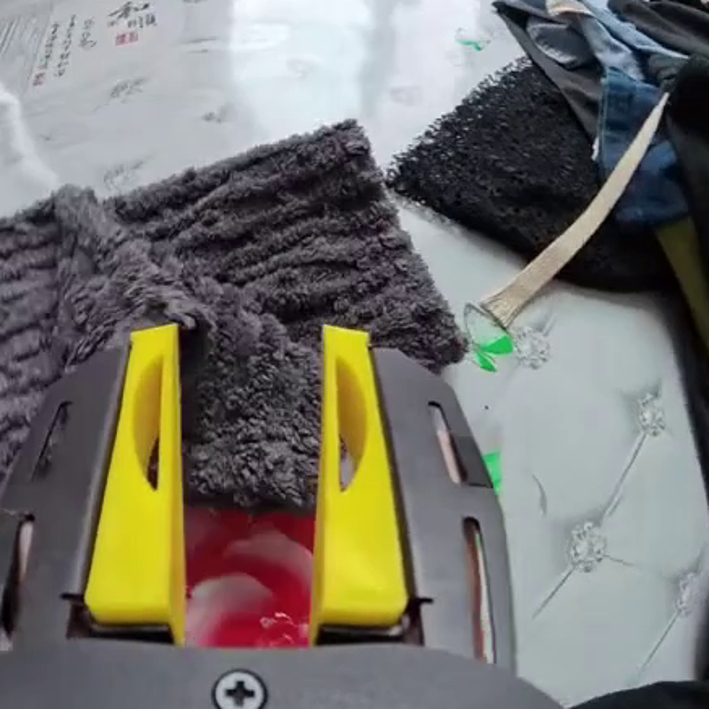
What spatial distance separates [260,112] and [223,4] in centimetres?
25.5

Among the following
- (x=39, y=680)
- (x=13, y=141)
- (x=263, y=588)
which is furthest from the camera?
(x=13, y=141)

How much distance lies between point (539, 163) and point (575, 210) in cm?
6.7

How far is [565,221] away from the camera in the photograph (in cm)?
36.9

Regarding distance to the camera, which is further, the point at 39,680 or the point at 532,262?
the point at 532,262

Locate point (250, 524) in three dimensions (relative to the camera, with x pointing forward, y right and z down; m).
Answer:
(0.258, -0.058, 0.102)

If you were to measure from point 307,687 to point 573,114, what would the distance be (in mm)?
575

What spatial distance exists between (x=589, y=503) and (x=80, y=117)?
0.56 m

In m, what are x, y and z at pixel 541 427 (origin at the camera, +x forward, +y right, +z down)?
(0.315, 0.133, 0.050)

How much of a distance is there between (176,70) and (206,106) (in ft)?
0.27

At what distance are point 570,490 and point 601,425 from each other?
0.06 meters

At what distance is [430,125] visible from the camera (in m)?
0.41

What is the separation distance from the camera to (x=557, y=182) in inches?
14.64

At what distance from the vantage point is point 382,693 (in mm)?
48

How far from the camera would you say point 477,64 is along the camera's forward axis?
0.48 meters

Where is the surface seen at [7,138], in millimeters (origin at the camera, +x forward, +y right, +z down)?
(346, -347, -231)

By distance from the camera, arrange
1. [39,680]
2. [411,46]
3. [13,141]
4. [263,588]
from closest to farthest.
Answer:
[39,680]
[263,588]
[13,141]
[411,46]

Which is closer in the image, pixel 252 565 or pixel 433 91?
pixel 252 565

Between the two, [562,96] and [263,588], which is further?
[562,96]

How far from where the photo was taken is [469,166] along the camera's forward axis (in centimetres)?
38.7

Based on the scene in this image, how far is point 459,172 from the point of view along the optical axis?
0.38 m

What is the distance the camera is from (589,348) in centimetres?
34.9

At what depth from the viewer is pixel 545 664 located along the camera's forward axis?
0.827 ft
